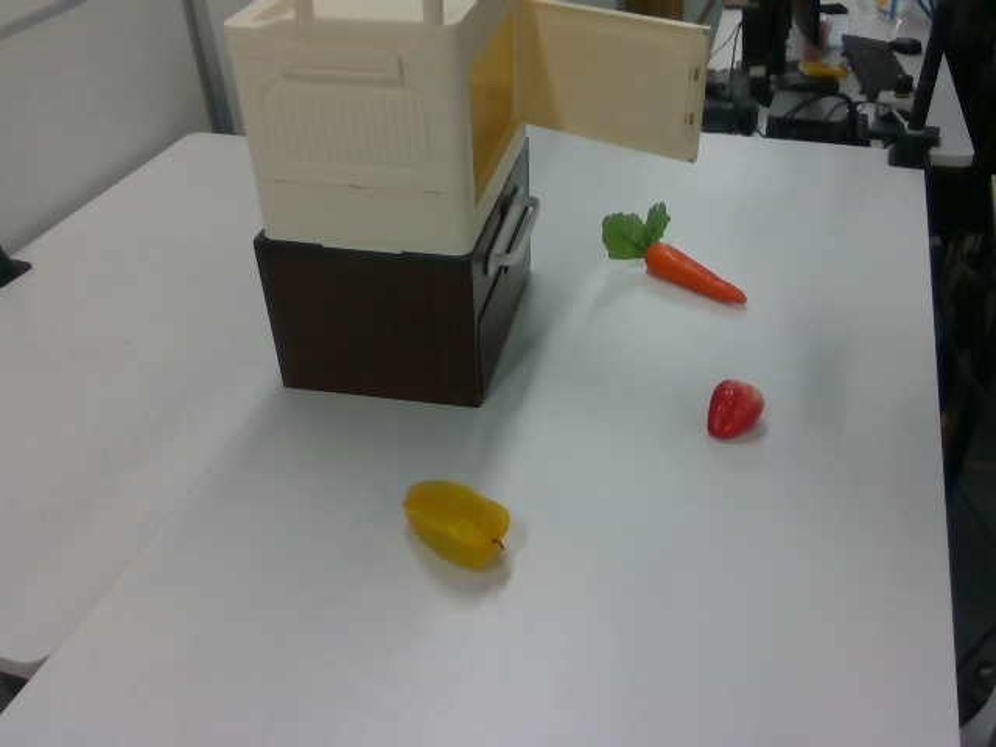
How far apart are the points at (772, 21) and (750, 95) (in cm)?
8.1
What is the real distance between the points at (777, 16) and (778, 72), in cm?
10.6
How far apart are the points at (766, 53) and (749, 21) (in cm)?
4.1
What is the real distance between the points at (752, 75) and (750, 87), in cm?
1.8
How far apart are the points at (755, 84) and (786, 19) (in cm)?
9.5
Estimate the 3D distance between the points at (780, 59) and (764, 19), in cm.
13.4
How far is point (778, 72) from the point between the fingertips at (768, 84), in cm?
4.4
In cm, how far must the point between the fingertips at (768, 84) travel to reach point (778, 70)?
4.4
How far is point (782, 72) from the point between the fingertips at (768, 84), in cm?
4.4
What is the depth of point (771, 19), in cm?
104.2
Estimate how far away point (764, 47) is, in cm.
102.2
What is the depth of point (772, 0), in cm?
103.8
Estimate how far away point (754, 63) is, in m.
1.035
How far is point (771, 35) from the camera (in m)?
1.043
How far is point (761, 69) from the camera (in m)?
1.049
